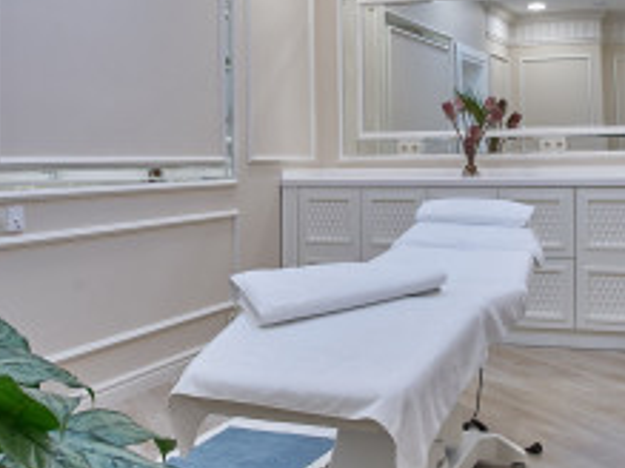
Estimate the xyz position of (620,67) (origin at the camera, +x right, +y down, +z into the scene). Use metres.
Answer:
(1.76, -0.95, 4.47)

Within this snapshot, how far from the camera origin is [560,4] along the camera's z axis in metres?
4.57

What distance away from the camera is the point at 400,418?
6.02ft

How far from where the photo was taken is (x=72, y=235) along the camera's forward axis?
10.7ft

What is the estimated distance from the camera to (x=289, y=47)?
4894mm

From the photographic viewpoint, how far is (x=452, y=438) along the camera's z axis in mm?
2583

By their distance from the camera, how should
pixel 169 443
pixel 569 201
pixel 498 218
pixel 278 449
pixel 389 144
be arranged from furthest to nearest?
1. pixel 389 144
2. pixel 569 201
3. pixel 498 218
4. pixel 278 449
5. pixel 169 443

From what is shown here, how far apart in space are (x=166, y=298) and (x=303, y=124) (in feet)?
5.54

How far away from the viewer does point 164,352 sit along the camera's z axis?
151 inches

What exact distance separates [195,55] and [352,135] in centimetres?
143

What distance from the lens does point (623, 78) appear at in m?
4.47

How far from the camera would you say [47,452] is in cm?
61

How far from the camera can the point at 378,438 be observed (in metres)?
2.14

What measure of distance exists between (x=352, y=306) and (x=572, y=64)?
2.86m

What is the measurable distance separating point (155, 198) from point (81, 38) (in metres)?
0.80

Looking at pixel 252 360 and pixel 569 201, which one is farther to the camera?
pixel 569 201

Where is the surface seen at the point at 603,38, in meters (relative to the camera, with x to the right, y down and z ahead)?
(1.68, -1.12, 4.50)

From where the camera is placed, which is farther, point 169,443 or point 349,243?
point 349,243

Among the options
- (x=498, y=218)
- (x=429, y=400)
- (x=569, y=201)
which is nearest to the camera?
(x=429, y=400)

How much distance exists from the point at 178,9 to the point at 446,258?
1813mm

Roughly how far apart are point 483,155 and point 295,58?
1.29 m

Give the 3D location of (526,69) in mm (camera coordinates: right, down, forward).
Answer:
(1276, -975, 4698)

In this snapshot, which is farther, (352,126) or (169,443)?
(352,126)
